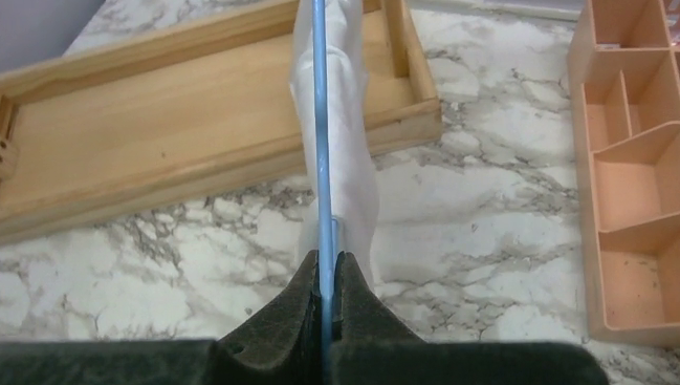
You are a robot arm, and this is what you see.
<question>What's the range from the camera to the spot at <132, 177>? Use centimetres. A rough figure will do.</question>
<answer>Approximately 49 centimetres</answer>
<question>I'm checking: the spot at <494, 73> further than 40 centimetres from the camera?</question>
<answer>Yes</answer>
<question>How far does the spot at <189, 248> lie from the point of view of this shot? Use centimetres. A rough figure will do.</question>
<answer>Approximately 50 centimetres</answer>
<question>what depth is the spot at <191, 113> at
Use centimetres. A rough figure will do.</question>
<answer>Approximately 58 centimetres</answer>
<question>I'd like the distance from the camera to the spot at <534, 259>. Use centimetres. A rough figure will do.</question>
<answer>Approximately 42 centimetres</answer>
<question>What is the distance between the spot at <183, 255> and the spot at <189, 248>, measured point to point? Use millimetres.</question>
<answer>Approximately 9 millimetres</answer>
